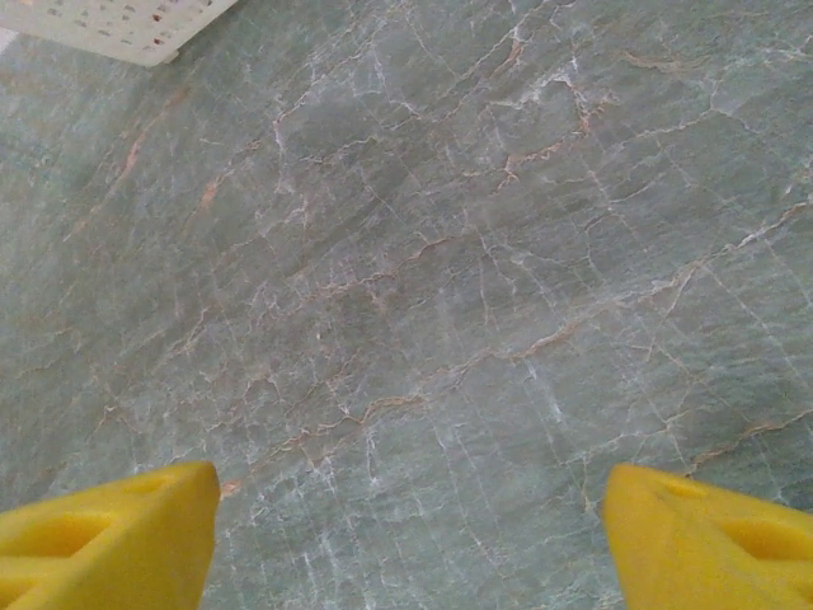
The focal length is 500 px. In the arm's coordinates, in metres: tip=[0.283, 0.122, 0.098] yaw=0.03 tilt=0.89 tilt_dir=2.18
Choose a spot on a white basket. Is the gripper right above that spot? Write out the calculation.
White basket: pixel (145, 32)
Where the gripper would land: (558, 462)
Gap right in the image ≈ -0.231 m
Gap up in the image ≈ 0.257 m
Image right, in the arm's axes = (cos(yaw), sin(yaw)) = (cos(0.03), sin(0.03)) = (1.000, 0.030)
Image up, in the arm's axes = (-sin(yaw), cos(yaw)) = (-0.030, 1.000)
Move = gap right × image right + gap up × image up = -0.231 × (1.000, 0.030) + 0.257 × (-0.030, 1.000) = (-0.239, 0.250) m
New position = tip + move = (0.283, 0.122) + (-0.239, 0.250) = (0.044, 0.372) m
Length of the move = √((-0.239)² + 0.250²) = 0.346 m
Lined up (within 0.02 m)? 0.346 ≥ 0.02, so no
